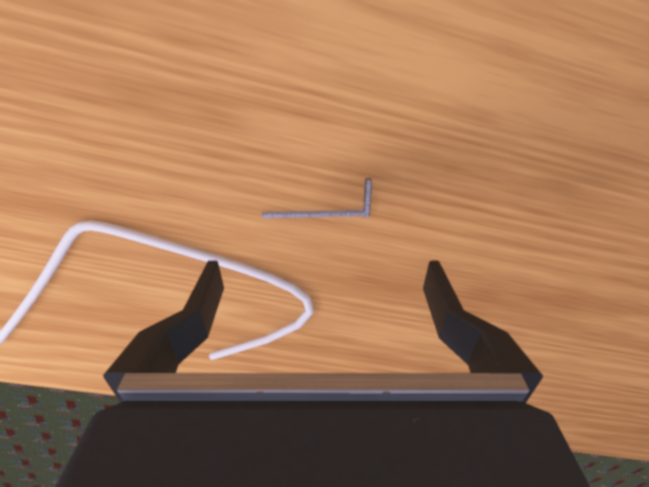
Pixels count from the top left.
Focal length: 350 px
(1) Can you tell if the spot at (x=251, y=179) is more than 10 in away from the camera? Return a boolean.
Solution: false
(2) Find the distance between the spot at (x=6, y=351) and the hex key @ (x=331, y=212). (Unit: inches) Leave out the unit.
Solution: 10.2
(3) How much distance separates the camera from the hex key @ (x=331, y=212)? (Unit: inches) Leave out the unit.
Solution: 7.4
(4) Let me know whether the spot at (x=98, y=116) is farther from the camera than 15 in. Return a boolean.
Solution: false
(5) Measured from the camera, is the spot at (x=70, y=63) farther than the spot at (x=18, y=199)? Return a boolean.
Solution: false
